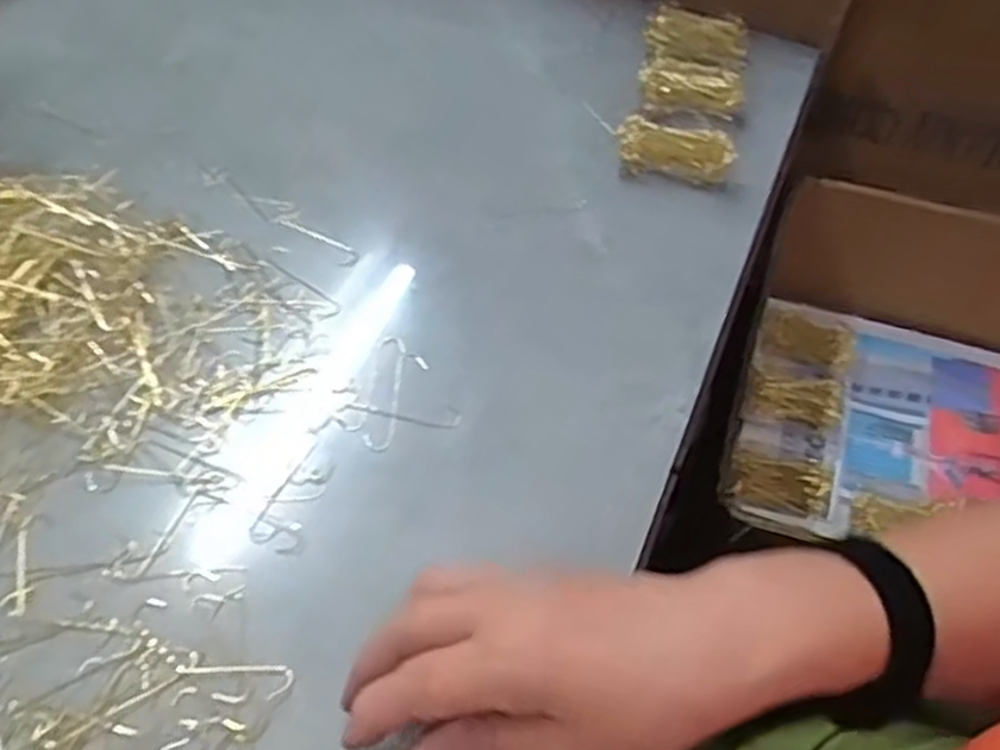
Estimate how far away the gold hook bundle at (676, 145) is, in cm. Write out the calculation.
Edge pixels: (616, 135), (736, 157)
Physical span ≈ 7.9 cm
Span in the image = √((736 − 616)² + (157 − 135)²) = 122 px
Focal length ≈ 900 px
Distance = focal length × physical span / span in the image = 900 × 7.9 / 122 = 58.3 cm
